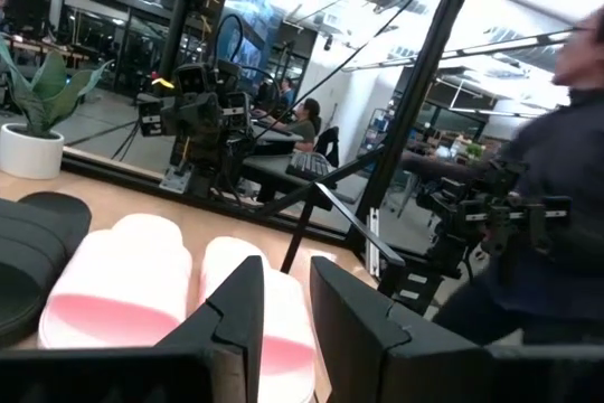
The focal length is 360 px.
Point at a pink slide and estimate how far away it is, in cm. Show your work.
Pixel: (120, 291)
Endpoints: (57, 282), (189, 279)
Span in pixels = sqrt((189 - 57)^2 + (282 - 279)^2) = 132 px
Actual span ≈ 9.7 cm
Depth = focal length * actual span / span in pixels = 360 * 9.7 / 132 = 26.5 cm
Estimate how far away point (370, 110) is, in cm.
352.5
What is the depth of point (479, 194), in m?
0.762
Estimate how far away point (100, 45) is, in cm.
444.8
